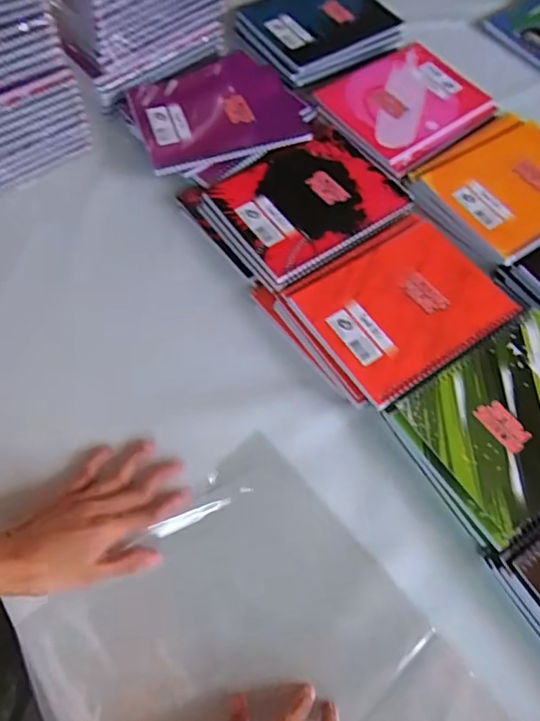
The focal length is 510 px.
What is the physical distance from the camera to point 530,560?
0.437 meters

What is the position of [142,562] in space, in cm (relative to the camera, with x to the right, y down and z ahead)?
(-10.7, 17.0, 43.2)

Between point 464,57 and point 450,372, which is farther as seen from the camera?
point 464,57

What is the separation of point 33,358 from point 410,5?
103.2cm

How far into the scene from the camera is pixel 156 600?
0.435 m

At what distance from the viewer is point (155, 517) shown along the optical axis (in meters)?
0.458

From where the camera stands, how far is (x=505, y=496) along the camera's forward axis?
458 millimetres

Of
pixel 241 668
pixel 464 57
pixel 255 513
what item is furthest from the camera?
pixel 464 57

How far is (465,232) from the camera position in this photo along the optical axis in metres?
0.600

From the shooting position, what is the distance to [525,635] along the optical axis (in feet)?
1.450

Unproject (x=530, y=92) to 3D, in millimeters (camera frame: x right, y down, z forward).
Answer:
(405, -417, 795)

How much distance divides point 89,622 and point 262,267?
374 mm

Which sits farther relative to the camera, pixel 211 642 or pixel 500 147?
pixel 500 147

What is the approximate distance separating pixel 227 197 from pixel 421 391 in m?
0.315

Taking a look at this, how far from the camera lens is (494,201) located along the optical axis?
615mm

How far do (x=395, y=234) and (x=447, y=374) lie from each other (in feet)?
0.596

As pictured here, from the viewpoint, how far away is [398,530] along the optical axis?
472mm

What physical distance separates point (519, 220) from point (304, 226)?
0.257m

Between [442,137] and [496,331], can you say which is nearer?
[496,331]

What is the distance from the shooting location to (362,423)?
20.09 inches

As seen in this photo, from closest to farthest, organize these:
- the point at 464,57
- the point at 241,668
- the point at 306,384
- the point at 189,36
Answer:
the point at 241,668 < the point at 306,384 < the point at 189,36 < the point at 464,57

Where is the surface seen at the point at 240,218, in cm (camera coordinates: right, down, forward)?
(-3.4, -16.0, 57.6)

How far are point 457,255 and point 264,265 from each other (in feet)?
0.725
